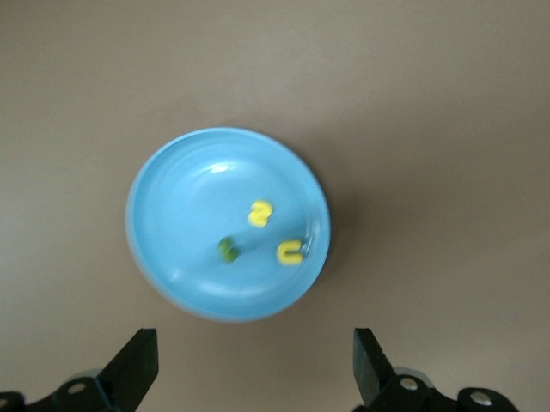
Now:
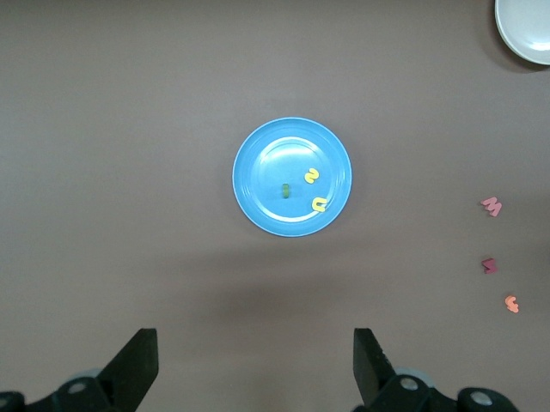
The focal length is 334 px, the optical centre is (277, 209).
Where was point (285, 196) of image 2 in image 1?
[232, 258]
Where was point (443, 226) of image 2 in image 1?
[518, 219]
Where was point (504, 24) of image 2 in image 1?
out of view
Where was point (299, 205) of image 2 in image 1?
[259, 263]
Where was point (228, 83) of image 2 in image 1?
[73, 110]
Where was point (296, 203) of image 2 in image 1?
[254, 261]
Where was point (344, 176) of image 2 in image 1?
[312, 197]
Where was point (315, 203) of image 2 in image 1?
[283, 254]
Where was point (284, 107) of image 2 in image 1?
[176, 115]
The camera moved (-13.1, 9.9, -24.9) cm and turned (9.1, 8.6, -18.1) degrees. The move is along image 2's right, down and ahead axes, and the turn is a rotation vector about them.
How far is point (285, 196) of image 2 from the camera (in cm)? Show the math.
Match in image 1: (232, 258)
Lens distortion: small
With the camera's turn undone = (232, 258) rotated by (-9.1, -8.6, 18.1) degrees = (155, 290)
Shift in x = 155 - 285 = -130 px
Pixels from centre = 155 - 277 = -122 px
Depth = (focal length * move right - pixels from centre * move ahead) / shift = (334 * (-13.1) - (-122) * (-24.9)) / (-130) = (-4375.4 - 3037.8) / (-130) = -7413.2 / (-130) = 57.0 cm
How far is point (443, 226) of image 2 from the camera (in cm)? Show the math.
Match in image 1: (518, 219)
Lens distortion: small
With the camera's turn undone = (518, 219) rotated by (-9.1, -8.6, 18.1) degrees = (434, 332)
Shift in y = 332 - 226 = 106 px
Pixels from centre = 332 - 209 = 123 px
Depth = (focal length * move down - pixels from centre * move ahead) / shift = (334 * 9.9 - 123 * (-24.9)) / 106 = (3306.6 - (-3062.7)) / 106 = 6369.3 / 106 = 60.1 cm
